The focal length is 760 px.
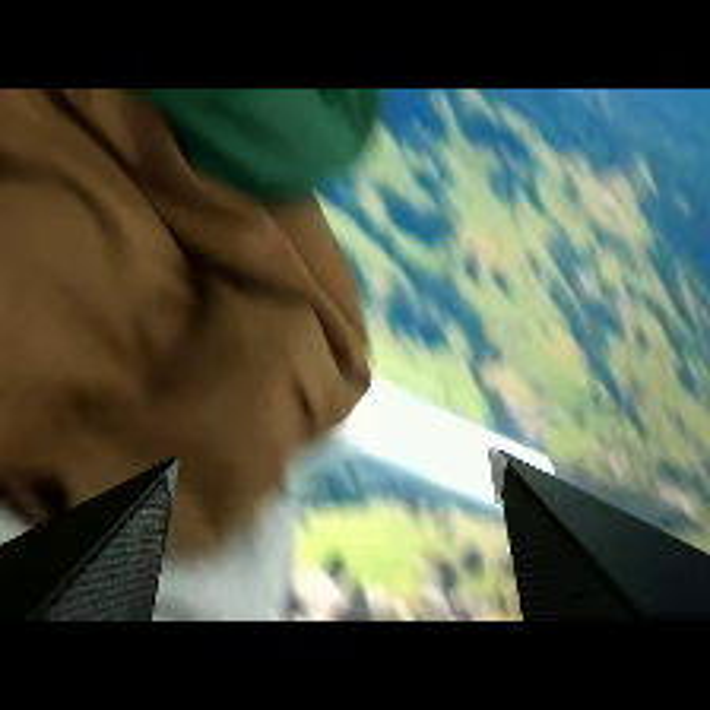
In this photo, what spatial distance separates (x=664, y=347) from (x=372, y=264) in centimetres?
23.2

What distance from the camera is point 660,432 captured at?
54.1 cm

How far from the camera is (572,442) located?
1.684 ft

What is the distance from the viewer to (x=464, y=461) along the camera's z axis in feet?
1.60

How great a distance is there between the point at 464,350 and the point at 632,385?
0.443ft

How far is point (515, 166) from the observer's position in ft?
1.72

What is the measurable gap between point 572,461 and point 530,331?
0.09 m

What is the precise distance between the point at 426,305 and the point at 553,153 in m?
0.15

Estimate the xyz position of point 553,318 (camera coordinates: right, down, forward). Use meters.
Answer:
(0.151, -0.033, 0.519)

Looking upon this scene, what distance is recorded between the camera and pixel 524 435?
1.654 ft

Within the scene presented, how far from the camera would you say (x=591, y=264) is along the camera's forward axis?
53.4 centimetres

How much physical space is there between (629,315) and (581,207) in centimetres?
8.4

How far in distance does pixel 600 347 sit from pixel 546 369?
0.05m

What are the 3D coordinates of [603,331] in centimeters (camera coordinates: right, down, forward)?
(19.1, -2.5, 53.3)

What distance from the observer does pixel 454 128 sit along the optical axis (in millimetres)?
510

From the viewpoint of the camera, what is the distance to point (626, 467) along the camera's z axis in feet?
1.73

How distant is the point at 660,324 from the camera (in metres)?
0.55

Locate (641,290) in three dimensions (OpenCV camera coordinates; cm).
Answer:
(22.4, -5.6, 54.8)
